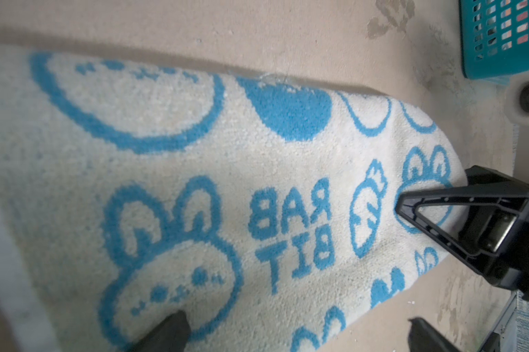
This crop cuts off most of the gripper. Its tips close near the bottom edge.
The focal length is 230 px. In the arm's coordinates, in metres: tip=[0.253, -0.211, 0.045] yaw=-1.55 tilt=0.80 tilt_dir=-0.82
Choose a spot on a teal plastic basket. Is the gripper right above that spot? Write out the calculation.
Teal plastic basket: at (518, 36)
Spot straight below the gripper: (266, 313)
Error right in the image ≈ 0.286 m
Error up in the image ≈ 0.220 m
Image right, in the arm's axes = (cos(yaw), sin(yaw)) = (cos(-1.55), sin(-1.55)) = (0.021, -1.000)
Image up, in the arm's axes = (-sin(yaw), cos(yaw)) = (1.000, 0.021)
Move = error right * image right + error up * image up = 0.286 * (0.021, -1.000) + 0.220 * (1.000, 0.021) = (0.226, -0.281) m
Target = tip + move = (0.253, -0.211) + (0.226, -0.281) = (0.479, -0.492) m
Length of the move = sqrt(0.226^2 + (-0.281)^2) = 0.361 m
Lined up (within 0.02 m)? 0.361 >= 0.02, so no
